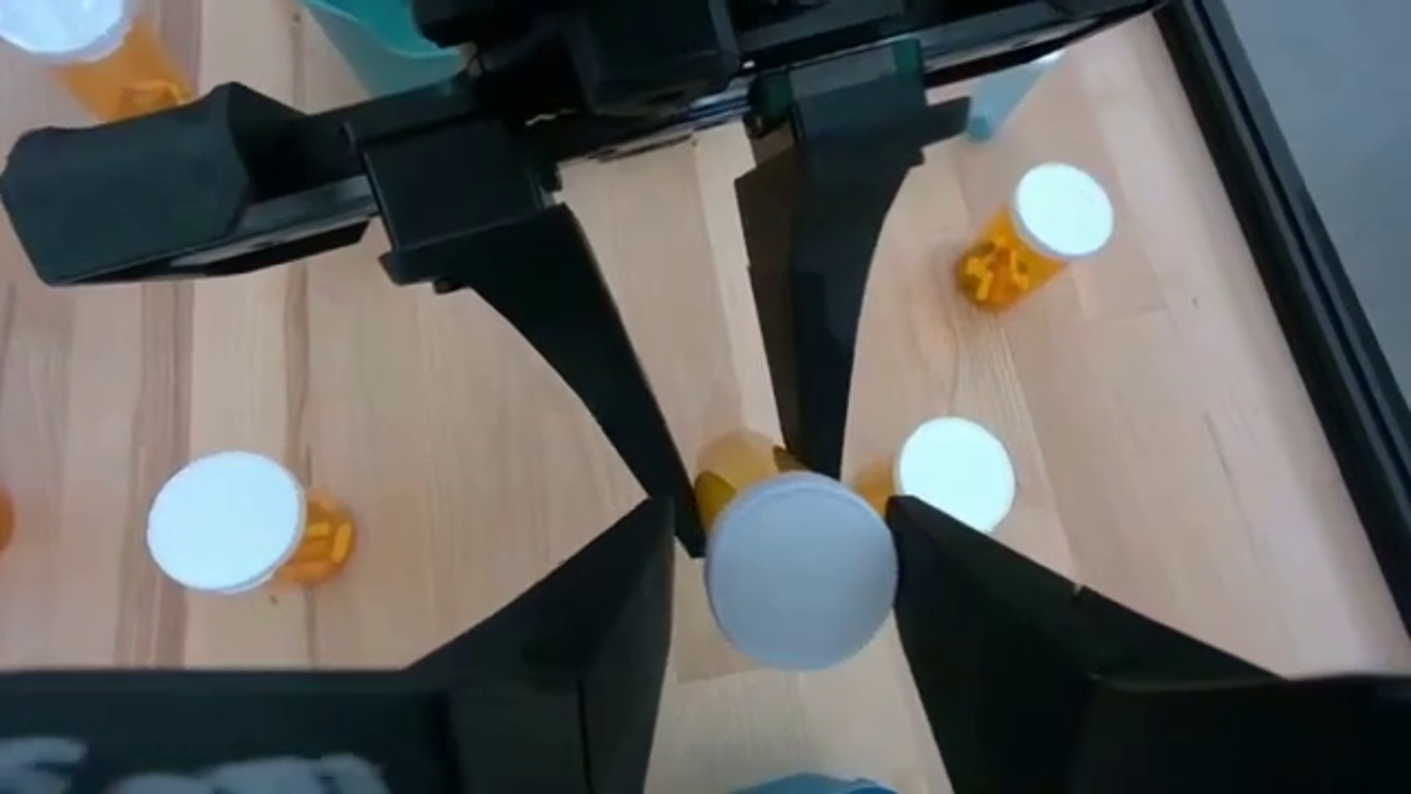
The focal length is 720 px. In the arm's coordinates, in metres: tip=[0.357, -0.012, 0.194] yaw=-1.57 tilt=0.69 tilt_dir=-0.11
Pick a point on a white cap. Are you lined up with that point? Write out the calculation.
White cap: pixel (801, 552)
Going straight down, the gripper lands at: (778, 522)
Error right in the image ~ 0.001 m
Error up in the image ~ -0.006 m
Image right, in the arm's axes = (cos(yaw), sin(yaw)) = (cos(-1.57), sin(-1.57)) = (0.001, -1.000)
Image up, in the arm's axes = (-sin(yaw), cos(yaw)) = (1.000, 0.001)
Move = error right * image right + error up * image up = 0.001 * (0.001, -1.000) + (-0.006) * (1.000, 0.001) = (-0.006, -0.001) m
Target = tip + move = (0.357, -0.012) + (-0.006, -0.001) = (0.351, -0.013) m
Distance to move = sqrt((-0.006)**2 + (-0.001)**2) = 0.006 m
Lined up (within 0.02 m)? 0.006 < 0.02, so yes
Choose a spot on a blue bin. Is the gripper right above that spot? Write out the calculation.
Blue bin: pixel (393, 58)
Going straight down, the gripper lands at: (778, 522)
Error right in the image ~ -0.133 m
Error up in the image ~ 0.213 m
Image right, in the arm's axes = (cos(yaw), sin(yaw)) = (cos(-1.57), sin(-1.57)) = (0.001, -1.000)
Image up, in the arm's axes = (-sin(yaw), cos(yaw)) = (1.000, 0.001)
Move = error right * image right + error up * image up = -0.133 * (0.001, -1.000) + 0.213 * (1.000, 0.001) = (0.213, 0.133) m
Target = tip + move = (0.357, -0.012) + (0.213, 0.133) = (0.570, 0.121) m
Distance to move = sqrt(0.213**2 + 0.133**2) = 0.251 m
Lined up (within 0.02 m)? 0.251 >= 0.02, so no
